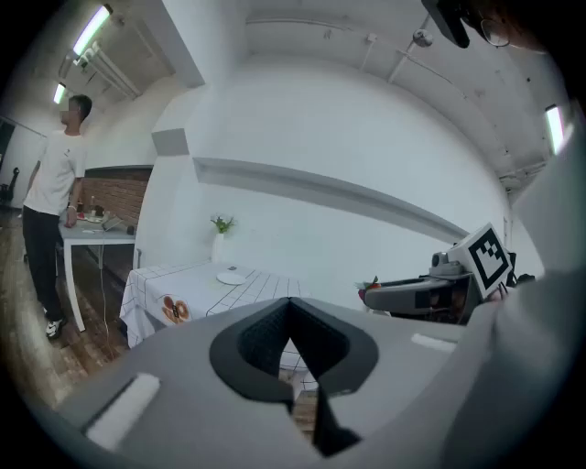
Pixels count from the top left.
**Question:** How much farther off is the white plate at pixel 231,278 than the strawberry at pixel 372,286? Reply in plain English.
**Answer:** Relative to the camera, the white plate at pixel 231,278 is deeper than the strawberry at pixel 372,286 by 53.1 centimeters.

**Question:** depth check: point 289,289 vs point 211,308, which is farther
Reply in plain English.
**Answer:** Ranking point 289,289 and point 211,308 by depth, the farther comes out as point 289,289.

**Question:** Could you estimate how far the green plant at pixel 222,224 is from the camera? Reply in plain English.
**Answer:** Along the camera's viewing axis, the green plant at pixel 222,224 is 85.1 centimeters out.

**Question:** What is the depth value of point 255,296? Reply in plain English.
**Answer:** The distance between the camera and point 255,296 comes out to 56.9 centimeters.

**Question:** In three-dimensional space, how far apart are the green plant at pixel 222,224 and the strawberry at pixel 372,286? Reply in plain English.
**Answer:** Between the green plant at pixel 222,224 and the strawberry at pixel 372,286, the distance is 90.2 centimeters.

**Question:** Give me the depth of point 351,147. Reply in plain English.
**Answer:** The distance between the lens and point 351,147 is 85.8 centimeters.

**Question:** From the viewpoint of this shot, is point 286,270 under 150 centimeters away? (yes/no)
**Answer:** yes

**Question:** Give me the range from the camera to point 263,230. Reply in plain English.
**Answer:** By my estimate, point 263,230 is 98.9 centimeters from the camera.

